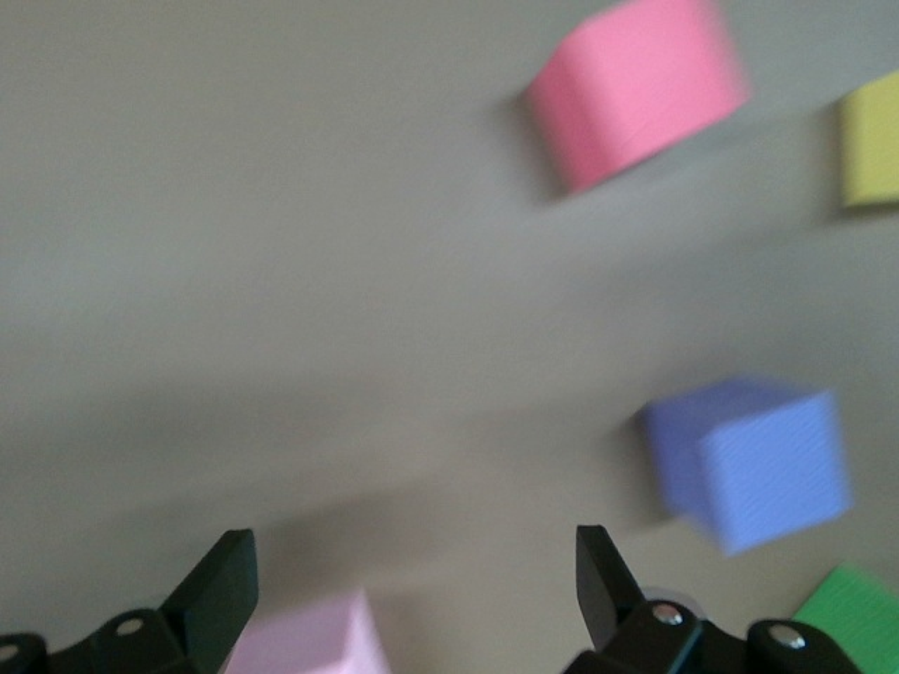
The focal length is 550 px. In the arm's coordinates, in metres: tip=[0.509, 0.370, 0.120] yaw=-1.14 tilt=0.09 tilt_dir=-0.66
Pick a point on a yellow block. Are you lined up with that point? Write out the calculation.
Yellow block: pixel (868, 111)
Spot straight below the gripper: (411, 436)
Gap right in the picture ≈ 0.253 m
Gap up in the picture ≈ 0.171 m
Picture right, in the arm's axes = (cos(yaw), sin(yaw)) = (cos(-1.14), sin(-1.14)) = (0.418, -0.909)
Picture up, in the arm's axes = (-sin(yaw), cos(yaw)) = (0.909, 0.418)
Move = gap right × picture right + gap up × picture up = 0.253 × (0.418, -0.909) + 0.171 × (0.909, 0.418) = (0.261, -0.158) m
Goal = tip + move = (0.509, 0.370) + (0.261, -0.158) = (0.770, 0.212) m
Distance to move = √(0.261² + (-0.158)²) = 0.305 m
Lined up (within 0.02 m)? 0.305 ≥ 0.02, so no
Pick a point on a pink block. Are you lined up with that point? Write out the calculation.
Pink block: pixel (644, 76)
Spot straight below the gripper: (411, 436)
Gap right in the picture ≈ 0.098 m
Gap up in the picture ≈ 0.163 m
Picture right, in the arm's axes = (cos(yaw), sin(yaw)) = (cos(-1.14), sin(-1.14)) = (0.418, -0.909)
Picture up, in the arm's axes = (-sin(yaw), cos(yaw)) = (0.909, 0.418)
Move = gap right × picture right + gap up × picture up = 0.098 × (0.418, -0.909) + 0.163 × (0.909, 0.418) = (0.189, -0.021) m
Goal = tip + move = (0.509, 0.370) + (0.189, -0.021) = (0.698, 0.349) m
Distance to move = √(0.189² + (-0.021)²) = 0.190 m
Lined up (within 0.02 m)? 0.190 ≥ 0.02, so no
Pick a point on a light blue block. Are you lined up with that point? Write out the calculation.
Light blue block: pixel (747, 450)
Spot straight below the gripper: (411, 436)
Gap right in the picture ≈ 0.149 m
Gap up in the picture ≈ 0.003 m
Picture right, in the arm's axes = (cos(yaw), sin(yaw)) = (cos(-1.14), sin(-1.14)) = (0.418, -0.909)
Picture up, in the arm's axes = (-sin(yaw), cos(yaw)) = (0.909, 0.418)
Move = gap right × picture right + gap up × picture up = 0.149 × (0.418, -0.909) + 0.003 × (0.909, 0.418) = (0.065, -0.134) m
Goal = tip + move = (0.509, 0.370) + (0.065, -0.134) = (0.574, 0.236) m
Distance to move = √(0.065² + (-0.134)²) = 0.149 m
Lined up (within 0.02 m)? 0.149 ≥ 0.02, so no
